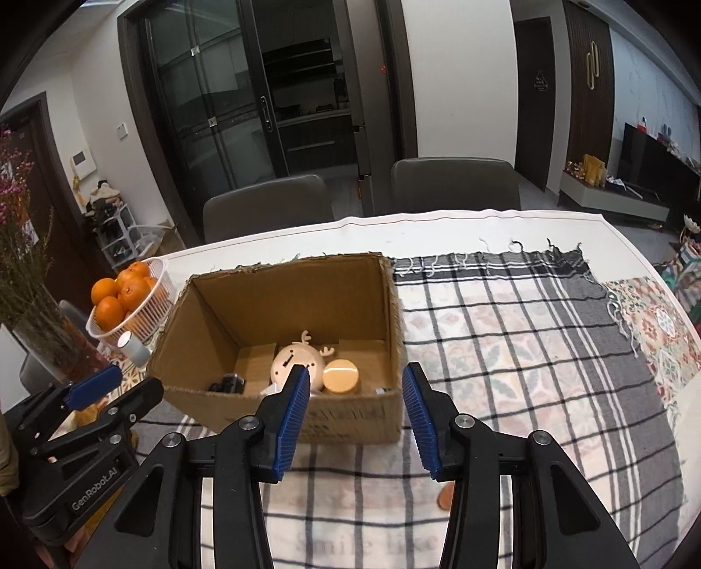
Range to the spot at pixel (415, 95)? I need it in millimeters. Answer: 995
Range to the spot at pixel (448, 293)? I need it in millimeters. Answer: 414
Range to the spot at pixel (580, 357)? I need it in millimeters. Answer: 285
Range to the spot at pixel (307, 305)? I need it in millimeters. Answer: 311
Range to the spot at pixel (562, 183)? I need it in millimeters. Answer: 1849
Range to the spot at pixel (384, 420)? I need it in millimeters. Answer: 194
